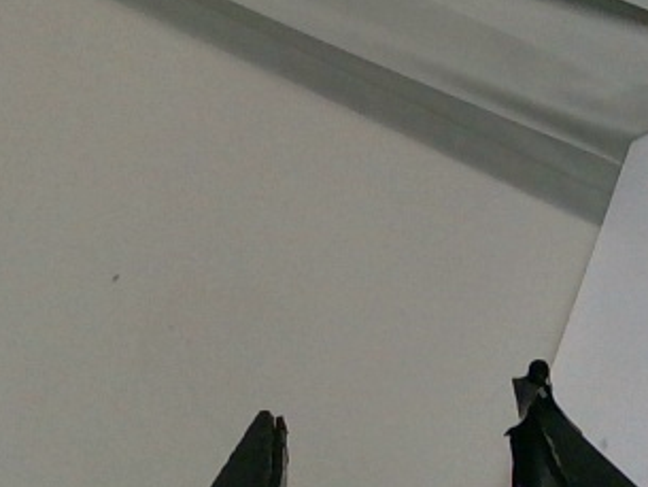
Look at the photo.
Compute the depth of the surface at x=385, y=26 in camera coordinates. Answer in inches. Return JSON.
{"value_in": 29.6}
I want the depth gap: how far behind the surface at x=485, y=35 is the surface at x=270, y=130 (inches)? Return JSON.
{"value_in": 4.3}
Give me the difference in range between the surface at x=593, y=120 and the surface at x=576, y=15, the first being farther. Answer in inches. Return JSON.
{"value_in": 7.2}
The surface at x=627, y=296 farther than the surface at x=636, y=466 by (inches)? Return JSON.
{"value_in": 4.3}
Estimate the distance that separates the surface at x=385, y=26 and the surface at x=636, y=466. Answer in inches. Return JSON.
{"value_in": 16.4}
